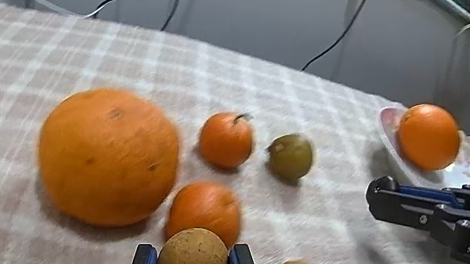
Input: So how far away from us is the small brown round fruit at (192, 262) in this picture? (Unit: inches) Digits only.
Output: 4.4
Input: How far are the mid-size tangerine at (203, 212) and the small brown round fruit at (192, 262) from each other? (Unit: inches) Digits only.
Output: 1.8
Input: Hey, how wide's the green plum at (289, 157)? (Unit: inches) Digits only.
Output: 1.4
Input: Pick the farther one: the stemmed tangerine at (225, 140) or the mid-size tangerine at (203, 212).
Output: stemmed tangerine
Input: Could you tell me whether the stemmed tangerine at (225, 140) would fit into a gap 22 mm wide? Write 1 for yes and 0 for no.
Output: 0
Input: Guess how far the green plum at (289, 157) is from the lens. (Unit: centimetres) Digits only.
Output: 22.3
